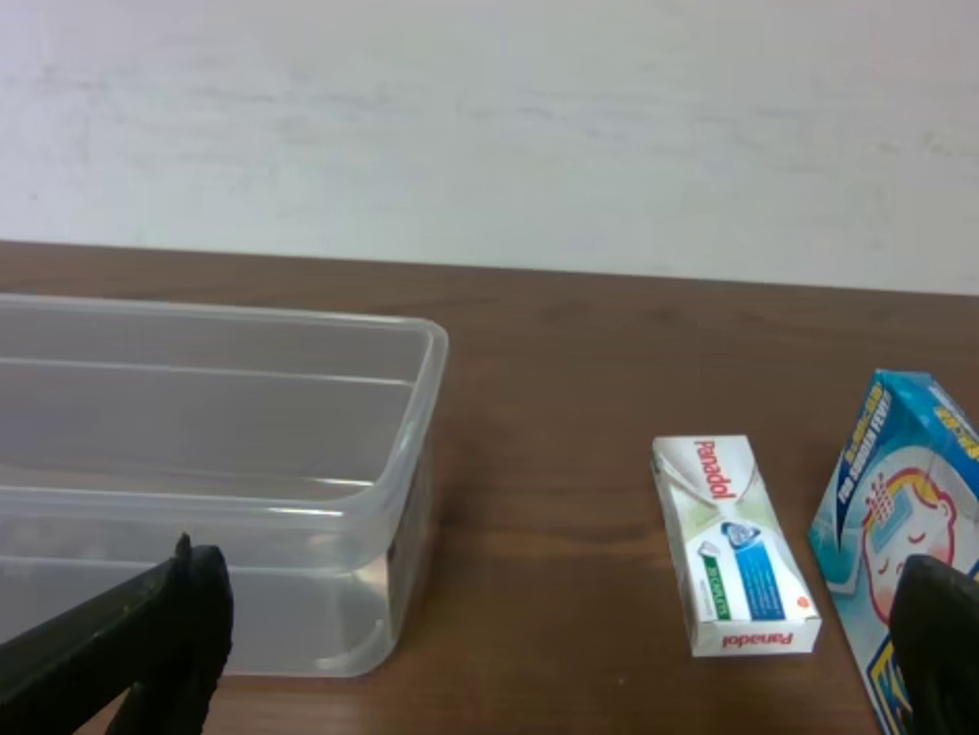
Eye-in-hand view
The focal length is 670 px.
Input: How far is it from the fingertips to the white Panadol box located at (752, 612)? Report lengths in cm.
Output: Approximately 20.4 centimeters
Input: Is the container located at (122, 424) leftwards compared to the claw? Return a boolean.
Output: True
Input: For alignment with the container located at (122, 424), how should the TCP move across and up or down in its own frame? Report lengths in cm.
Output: Left by 22.4 centimeters, then down by 9.9 centimeters
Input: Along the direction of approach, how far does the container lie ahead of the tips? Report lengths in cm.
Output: Approximately 22.1 centimeters
